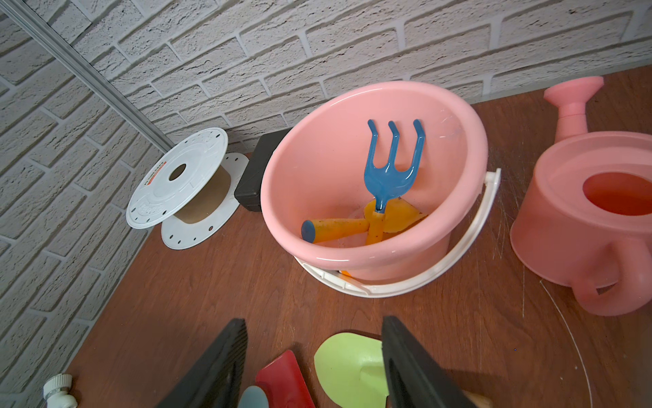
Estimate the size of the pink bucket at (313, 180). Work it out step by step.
Actual span ~ 19.9 cm
Edges: (323, 268), (426, 84)
Span in the image = sqrt((426 - 323)**2 + (268 - 84)**2) = 211 px
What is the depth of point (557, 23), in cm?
36.3
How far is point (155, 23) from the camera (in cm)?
48.8
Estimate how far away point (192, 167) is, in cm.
56.5
